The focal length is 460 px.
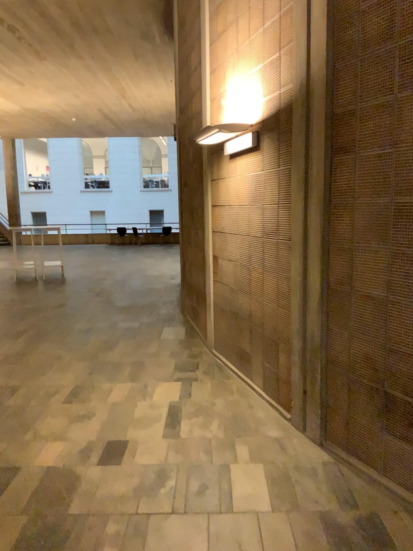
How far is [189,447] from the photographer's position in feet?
9.75

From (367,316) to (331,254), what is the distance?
44 cm

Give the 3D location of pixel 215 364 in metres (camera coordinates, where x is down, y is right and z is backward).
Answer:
(0.90, 0.08, -4.59)

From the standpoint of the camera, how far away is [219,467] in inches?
108

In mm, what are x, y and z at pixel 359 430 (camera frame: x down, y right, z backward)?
(905, 878, -2645)

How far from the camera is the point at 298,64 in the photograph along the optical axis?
2895 mm

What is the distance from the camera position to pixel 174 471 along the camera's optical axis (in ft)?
8.88

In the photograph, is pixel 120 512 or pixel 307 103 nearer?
pixel 120 512

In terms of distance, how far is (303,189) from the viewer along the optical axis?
2881mm

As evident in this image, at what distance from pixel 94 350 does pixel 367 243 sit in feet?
11.1

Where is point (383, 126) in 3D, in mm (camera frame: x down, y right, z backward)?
(-746, 892, -2326)

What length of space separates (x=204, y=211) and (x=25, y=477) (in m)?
3.08

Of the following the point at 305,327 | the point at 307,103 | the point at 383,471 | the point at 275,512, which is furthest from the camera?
the point at 305,327

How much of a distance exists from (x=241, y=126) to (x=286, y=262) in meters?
1.10

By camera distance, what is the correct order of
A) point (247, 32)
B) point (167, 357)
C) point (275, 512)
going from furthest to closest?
point (167, 357), point (247, 32), point (275, 512)

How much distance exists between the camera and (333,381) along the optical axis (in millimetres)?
2812

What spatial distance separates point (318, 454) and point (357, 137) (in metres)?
1.91

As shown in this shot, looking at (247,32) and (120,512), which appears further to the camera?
(247,32)

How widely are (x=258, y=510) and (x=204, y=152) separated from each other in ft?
11.5

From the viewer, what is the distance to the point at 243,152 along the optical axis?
3.77m

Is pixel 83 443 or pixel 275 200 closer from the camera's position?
pixel 83 443

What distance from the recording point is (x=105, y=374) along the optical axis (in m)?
4.28

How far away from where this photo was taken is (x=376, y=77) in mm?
2340
